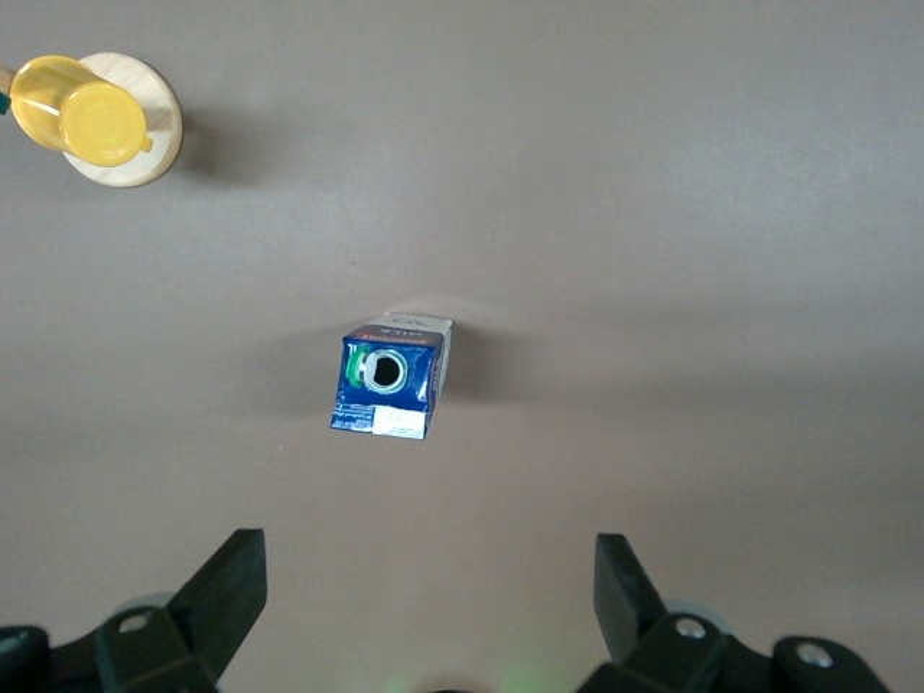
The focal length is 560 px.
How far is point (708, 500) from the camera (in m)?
0.64
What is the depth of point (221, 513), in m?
0.66
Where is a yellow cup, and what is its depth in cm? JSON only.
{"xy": [65, 107], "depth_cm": 43.6}
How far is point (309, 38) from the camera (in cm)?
57.1
